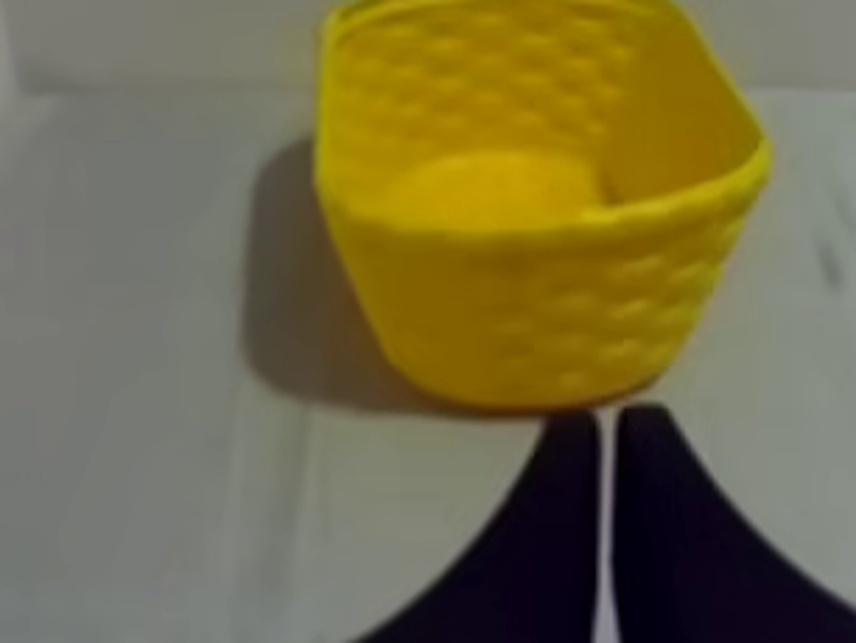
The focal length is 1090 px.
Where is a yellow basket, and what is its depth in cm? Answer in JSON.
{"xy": [544, 146], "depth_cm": 63.8}
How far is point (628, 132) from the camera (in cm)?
60.9
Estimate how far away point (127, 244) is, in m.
0.56
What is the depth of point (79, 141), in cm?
64.9
